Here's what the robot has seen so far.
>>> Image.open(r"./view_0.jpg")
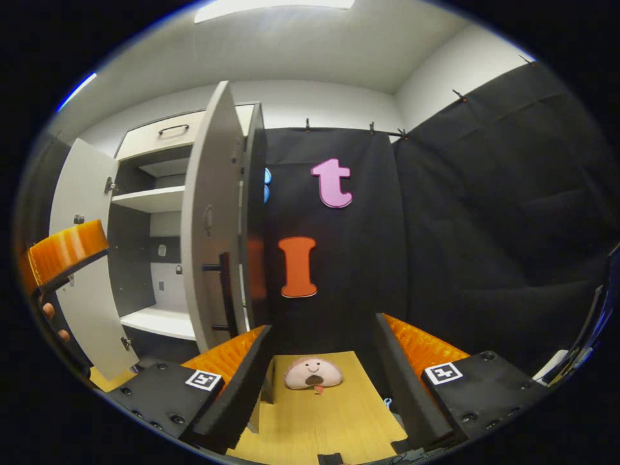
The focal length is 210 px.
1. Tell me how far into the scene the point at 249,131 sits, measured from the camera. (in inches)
approx. 20.8 inches
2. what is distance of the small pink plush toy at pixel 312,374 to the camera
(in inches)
approx. 23.4 inches
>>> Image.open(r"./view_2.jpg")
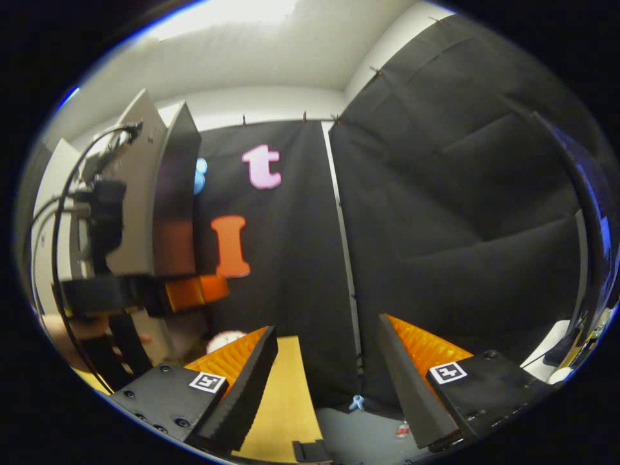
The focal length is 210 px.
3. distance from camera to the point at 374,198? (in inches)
approx. 40.2 inches
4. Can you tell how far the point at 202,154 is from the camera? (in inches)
approx. 41.7 inches
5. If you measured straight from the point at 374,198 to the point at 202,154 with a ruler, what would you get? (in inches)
approx. 41.3 inches
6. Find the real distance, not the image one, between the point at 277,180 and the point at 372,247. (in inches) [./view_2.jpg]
approx. 26.0 inches
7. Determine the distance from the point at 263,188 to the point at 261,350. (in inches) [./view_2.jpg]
approx. 42.4 inches
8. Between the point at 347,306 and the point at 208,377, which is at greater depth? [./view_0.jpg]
the point at 347,306
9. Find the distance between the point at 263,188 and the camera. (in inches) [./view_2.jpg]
approx. 43.2 inches
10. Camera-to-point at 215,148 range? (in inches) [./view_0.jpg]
approx. 11.7 inches
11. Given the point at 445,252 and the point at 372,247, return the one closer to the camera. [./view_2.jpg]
the point at 445,252
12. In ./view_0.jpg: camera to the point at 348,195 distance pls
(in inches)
approx. 42.5 inches
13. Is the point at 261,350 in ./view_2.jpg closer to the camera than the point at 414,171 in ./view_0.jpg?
yes
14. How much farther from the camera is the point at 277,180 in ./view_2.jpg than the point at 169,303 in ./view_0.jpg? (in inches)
15.5 inches
